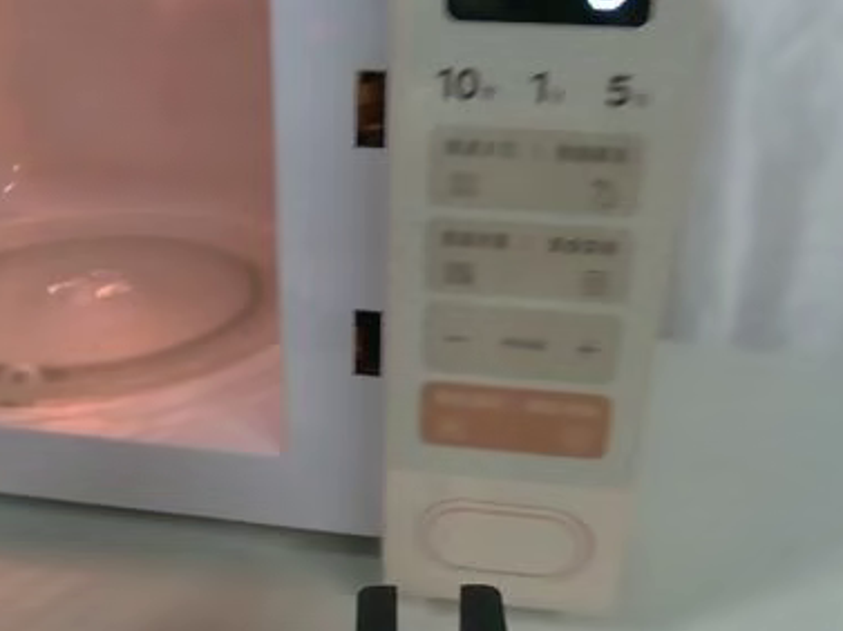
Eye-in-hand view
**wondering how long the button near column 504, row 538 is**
Somewhere around 0.055 m.

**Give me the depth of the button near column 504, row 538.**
The depth is 0.286 m.

